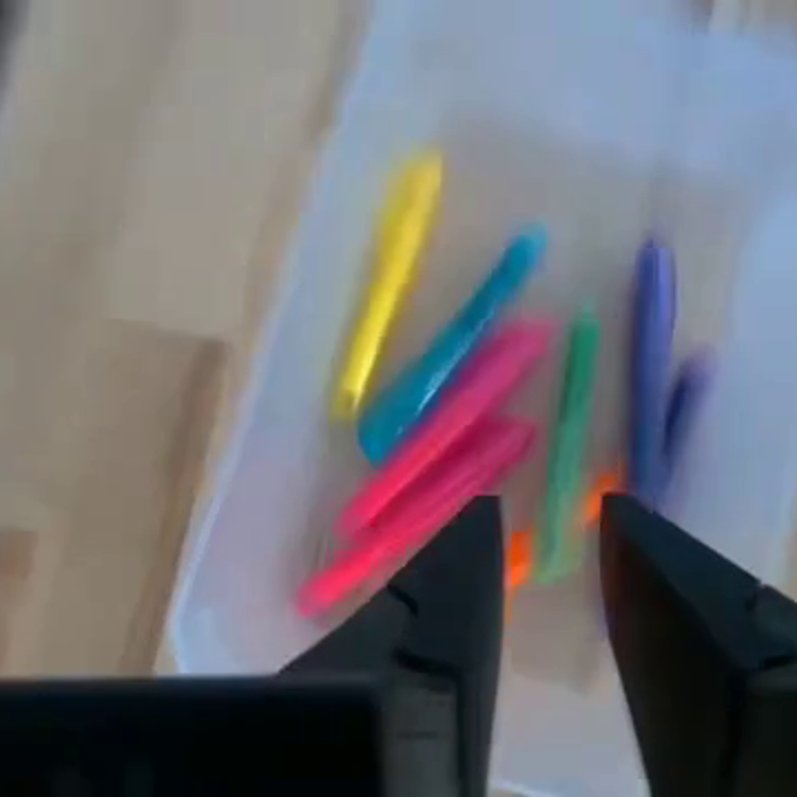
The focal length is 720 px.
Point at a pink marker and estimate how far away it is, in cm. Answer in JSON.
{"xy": [492, 450], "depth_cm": 20.7}
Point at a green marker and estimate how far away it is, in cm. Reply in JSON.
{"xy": [556, 541], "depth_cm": 21.0}
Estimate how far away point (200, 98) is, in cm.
22.2
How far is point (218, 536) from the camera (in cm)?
20.9
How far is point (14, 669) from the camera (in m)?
0.206
